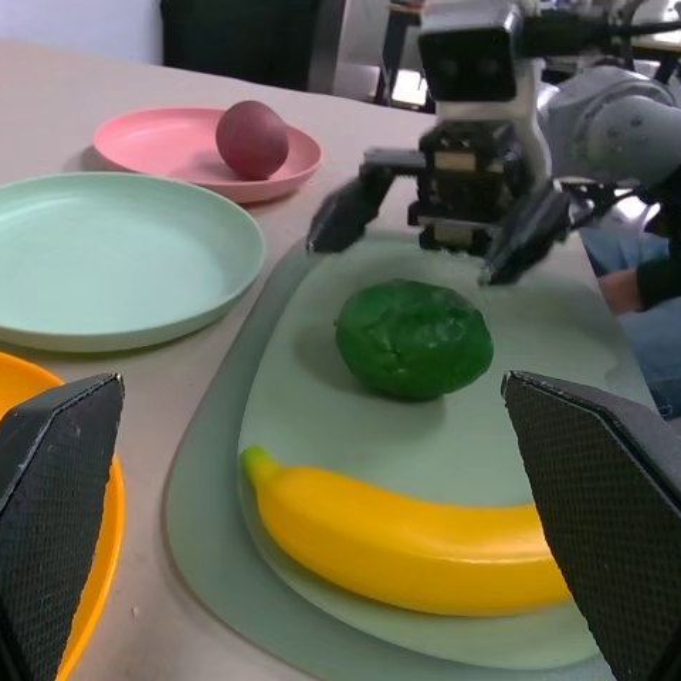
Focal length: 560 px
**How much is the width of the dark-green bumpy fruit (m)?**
approx. 0.063 m

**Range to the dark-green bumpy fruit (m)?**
approx. 0.235 m

